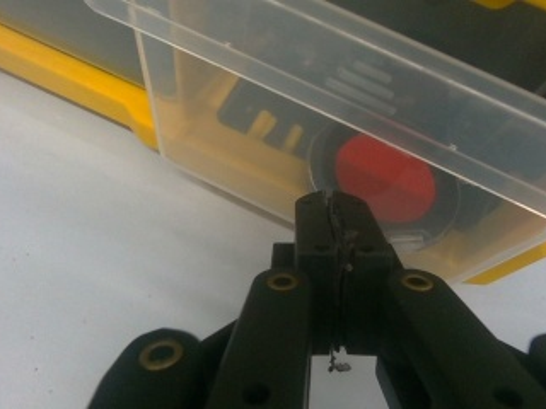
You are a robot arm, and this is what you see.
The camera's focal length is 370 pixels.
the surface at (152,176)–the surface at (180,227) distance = 2.8 centimeters
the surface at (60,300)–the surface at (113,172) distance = 5.5 centimeters
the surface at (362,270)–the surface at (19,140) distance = 16.0 centimeters
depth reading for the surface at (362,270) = 7.2 centimeters
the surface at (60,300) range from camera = 13.4 centimeters
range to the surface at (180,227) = 15.4 centimeters
